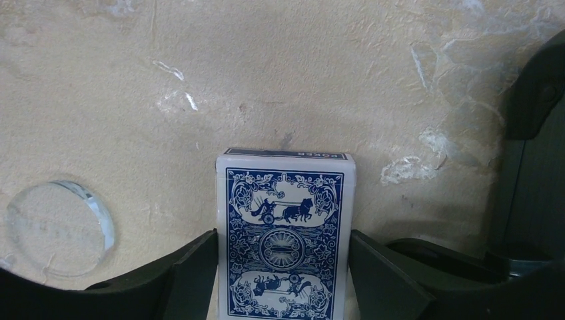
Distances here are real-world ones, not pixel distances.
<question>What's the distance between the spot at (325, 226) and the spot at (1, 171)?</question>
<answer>~185mm.</answer>
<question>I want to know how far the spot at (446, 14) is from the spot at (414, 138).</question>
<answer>~59mm.</answer>
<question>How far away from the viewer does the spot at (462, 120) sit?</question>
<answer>~143mm.</answer>
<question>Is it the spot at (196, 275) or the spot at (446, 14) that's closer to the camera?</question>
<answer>The spot at (196, 275).</answer>
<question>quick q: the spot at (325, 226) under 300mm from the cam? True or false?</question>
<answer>True.</answer>
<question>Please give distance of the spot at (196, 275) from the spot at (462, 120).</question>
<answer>~141mm.</answer>
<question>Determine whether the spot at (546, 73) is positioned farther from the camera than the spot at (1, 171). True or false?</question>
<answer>False.</answer>
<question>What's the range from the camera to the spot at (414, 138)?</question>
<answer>~146mm.</answer>
